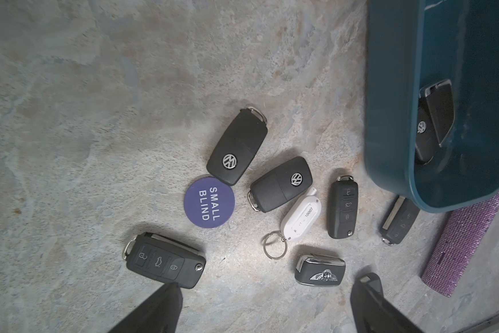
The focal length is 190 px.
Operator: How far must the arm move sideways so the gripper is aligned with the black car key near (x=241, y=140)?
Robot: Should be 2.3cm left.
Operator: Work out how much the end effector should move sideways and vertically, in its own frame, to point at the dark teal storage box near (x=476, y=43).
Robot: The gripper should go 24.8cm right and 12.0cm up.
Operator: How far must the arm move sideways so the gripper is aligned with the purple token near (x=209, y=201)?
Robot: Should be 5.5cm left.
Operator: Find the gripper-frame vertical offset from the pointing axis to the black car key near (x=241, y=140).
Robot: You'd move 4.1cm up.
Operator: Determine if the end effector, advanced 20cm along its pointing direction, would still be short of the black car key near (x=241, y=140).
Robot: No
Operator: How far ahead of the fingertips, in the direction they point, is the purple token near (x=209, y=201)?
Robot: That'd be 9.1cm.
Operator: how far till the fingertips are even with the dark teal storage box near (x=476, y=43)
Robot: Roughly 21.0cm ahead of the tips.
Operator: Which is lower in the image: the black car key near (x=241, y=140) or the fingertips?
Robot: In the image, the fingertips appear lower than the black car key near (x=241, y=140).
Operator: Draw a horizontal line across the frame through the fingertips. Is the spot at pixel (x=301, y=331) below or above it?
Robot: In the frame, the spot at pixel (x=301, y=331) is below the fingertips.
